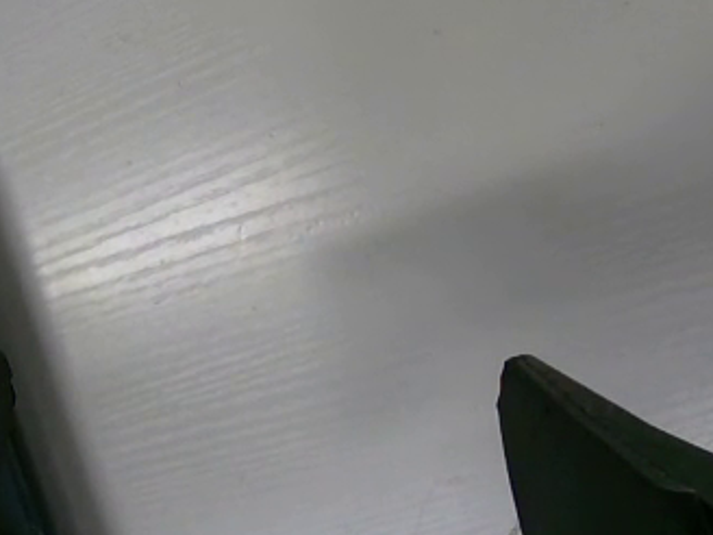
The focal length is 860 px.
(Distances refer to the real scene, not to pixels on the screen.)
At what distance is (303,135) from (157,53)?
5.5 cm

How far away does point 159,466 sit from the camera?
28.8 centimetres

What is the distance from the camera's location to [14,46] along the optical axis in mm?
277

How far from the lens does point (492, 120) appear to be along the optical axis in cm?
26.0

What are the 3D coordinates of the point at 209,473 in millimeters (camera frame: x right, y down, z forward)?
(-50, 70, 286)

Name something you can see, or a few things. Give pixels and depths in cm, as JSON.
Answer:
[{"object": "white table", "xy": [440, 140], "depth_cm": 26.2}]

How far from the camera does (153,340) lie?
0.928 ft

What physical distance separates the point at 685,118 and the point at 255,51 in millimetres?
129

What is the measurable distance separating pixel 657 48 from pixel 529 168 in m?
0.05

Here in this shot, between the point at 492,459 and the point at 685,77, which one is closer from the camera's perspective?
the point at 685,77

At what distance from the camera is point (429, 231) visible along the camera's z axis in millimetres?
266

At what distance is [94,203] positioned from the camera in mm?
280

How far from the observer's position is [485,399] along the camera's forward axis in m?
0.27

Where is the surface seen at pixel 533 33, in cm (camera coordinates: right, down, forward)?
(5.2, -6.9, 25.5)

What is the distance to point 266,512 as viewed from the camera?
0.28 m

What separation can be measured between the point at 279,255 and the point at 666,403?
0.413ft

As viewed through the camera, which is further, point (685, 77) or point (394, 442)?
point (394, 442)
